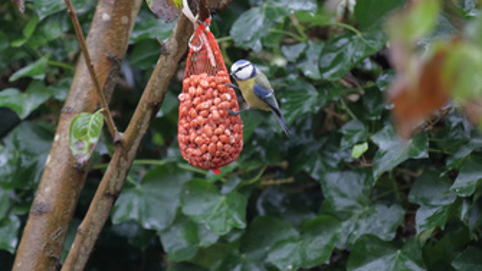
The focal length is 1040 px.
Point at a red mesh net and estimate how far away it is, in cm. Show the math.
Pixel: (207, 107)
Edge pixels: (202, 25), (216, 173)
Apparent span = sqrt((216 - 202)^2 + (173 - 25)^2) = 149 px
True span: about 19.9 cm
Distance from the camera = focal length * true span / apparent span = 1040 * 19.9 / 149 = 138.9 cm
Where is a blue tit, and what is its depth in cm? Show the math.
Pixel: (256, 90)
Edge pixels: (235, 62), (289, 134)
Apparent span = sqrt((289 - 235)^2 + (134 - 62)^2) = 90 px
True span: about 12.5 cm
Distance from the camera = focal length * true span / apparent span = 1040 * 12.5 / 90 = 144.4 cm
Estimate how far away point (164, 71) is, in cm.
127.8
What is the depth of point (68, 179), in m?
1.46
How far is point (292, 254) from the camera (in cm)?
164.8
